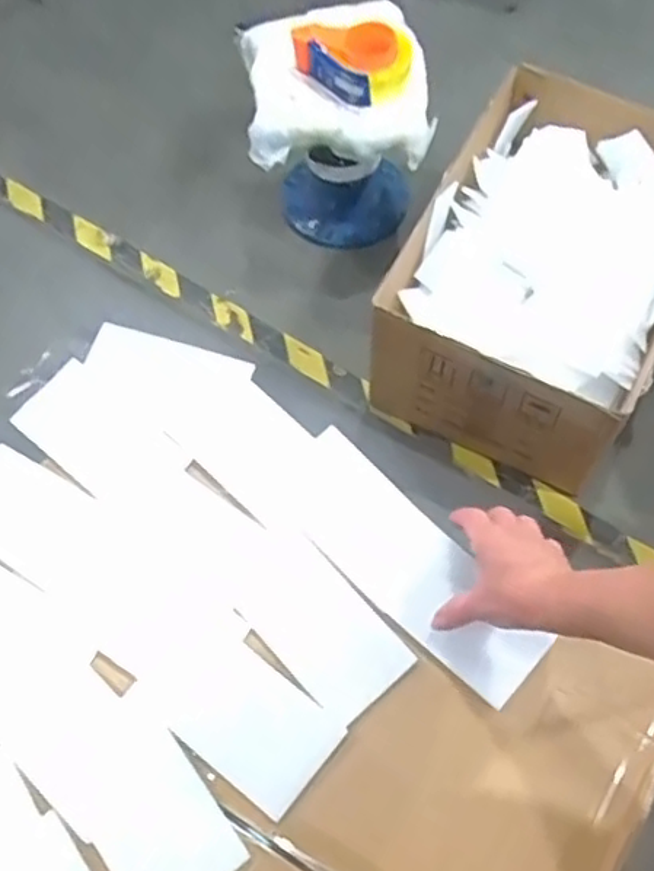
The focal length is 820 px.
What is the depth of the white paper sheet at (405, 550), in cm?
64.1
